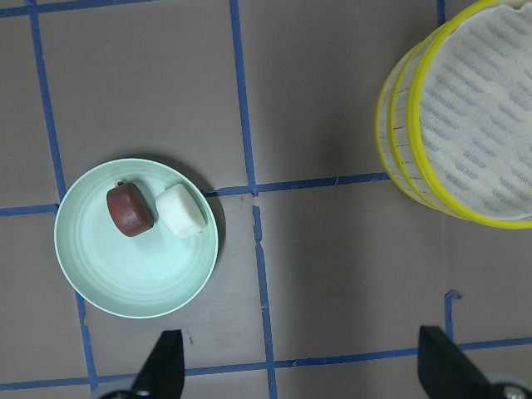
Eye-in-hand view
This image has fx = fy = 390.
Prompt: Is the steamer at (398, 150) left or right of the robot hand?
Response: Right for the steamer at (398, 150).

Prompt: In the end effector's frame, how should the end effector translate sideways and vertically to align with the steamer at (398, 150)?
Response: It's 12.0 cm to the right and 8.3 cm up.

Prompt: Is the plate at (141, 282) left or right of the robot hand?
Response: Left for the plate at (141, 282).

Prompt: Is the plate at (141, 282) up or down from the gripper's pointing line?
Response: For pointing at the plate at (141, 282), the required vertical shift in gripper coordinates is down.

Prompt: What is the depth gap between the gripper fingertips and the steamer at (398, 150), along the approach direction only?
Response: About 24.8 cm along the axis.

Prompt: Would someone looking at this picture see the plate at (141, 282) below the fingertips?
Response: No.

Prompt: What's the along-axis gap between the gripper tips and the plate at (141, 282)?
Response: Something like 32.7 cm.

